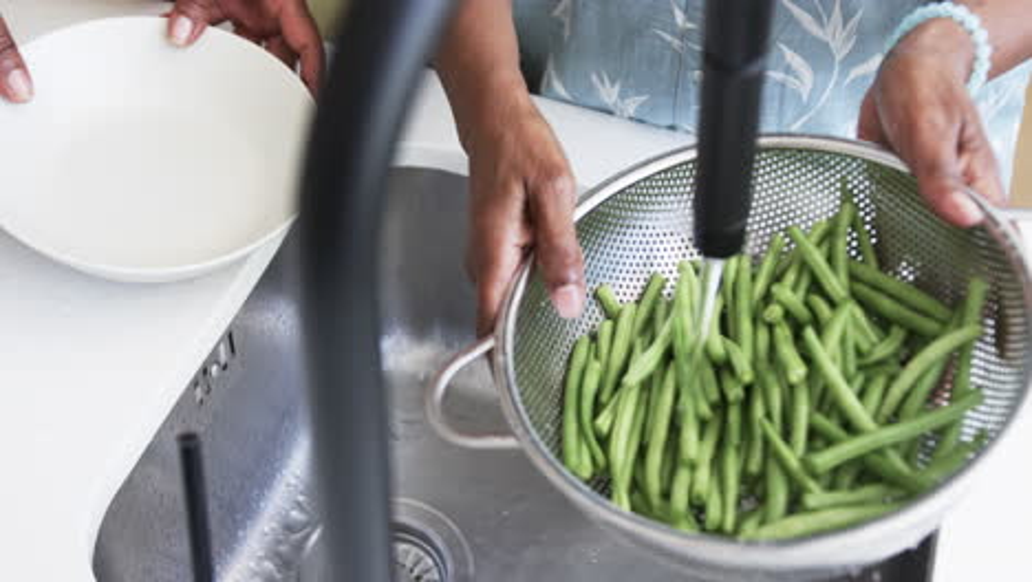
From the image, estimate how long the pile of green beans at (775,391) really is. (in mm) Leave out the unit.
223
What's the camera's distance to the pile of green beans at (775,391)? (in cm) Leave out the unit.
100.8
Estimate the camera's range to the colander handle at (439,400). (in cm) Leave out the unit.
93.2
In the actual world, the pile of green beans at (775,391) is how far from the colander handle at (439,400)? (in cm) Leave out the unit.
19.3
